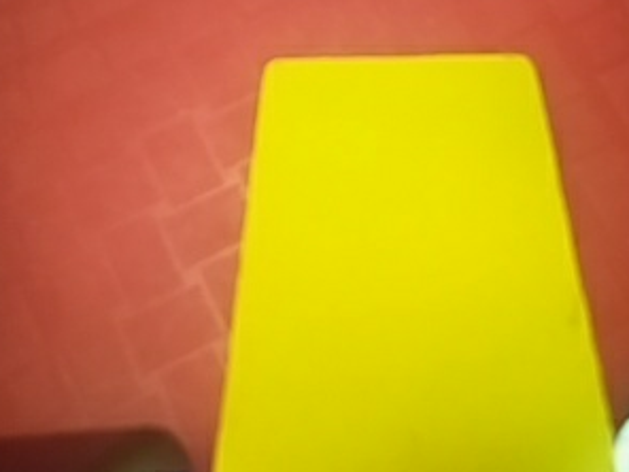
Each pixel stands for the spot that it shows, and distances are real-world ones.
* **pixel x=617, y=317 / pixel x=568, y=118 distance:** 23 mm
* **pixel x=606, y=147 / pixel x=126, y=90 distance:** 55 mm
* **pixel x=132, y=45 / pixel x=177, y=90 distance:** 8 mm
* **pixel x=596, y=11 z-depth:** 78 mm
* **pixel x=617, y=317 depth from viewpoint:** 70 mm
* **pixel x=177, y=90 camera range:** 82 mm
